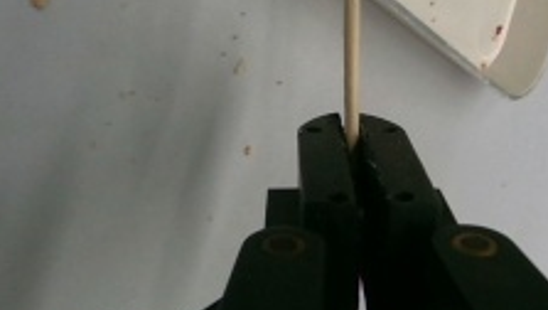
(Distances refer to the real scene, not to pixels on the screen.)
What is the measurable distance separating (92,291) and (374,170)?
6.4cm

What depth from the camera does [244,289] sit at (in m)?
0.062

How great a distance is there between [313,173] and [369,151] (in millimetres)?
12

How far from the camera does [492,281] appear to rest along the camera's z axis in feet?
0.201

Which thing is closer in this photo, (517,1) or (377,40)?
(377,40)

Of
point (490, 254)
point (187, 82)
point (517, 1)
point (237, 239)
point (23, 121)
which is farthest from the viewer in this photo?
point (517, 1)

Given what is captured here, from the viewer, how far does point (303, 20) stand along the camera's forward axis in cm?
13.3

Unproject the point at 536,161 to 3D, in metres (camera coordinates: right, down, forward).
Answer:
(0.138, 0.003, 0.274)

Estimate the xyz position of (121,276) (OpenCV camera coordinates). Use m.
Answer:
(-0.032, 0.025, 0.115)

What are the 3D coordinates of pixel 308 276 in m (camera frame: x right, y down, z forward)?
(0.004, 0.014, 0.064)

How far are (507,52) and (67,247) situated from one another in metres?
0.176

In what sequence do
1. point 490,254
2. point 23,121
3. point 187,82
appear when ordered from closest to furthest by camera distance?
1. point 490,254
2. point 23,121
3. point 187,82

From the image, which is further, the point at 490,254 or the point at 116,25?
the point at 116,25

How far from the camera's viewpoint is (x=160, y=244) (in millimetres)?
120

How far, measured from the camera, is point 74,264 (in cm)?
10.7

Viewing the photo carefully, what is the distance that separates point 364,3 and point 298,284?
10.6cm

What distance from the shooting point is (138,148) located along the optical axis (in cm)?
11.0

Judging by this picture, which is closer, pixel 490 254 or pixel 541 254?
pixel 490 254

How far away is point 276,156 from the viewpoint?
0.138 metres

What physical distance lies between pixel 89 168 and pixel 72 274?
0.021 m

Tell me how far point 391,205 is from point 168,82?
5.7 cm

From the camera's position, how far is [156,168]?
114 mm

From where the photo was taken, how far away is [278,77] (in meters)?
0.132
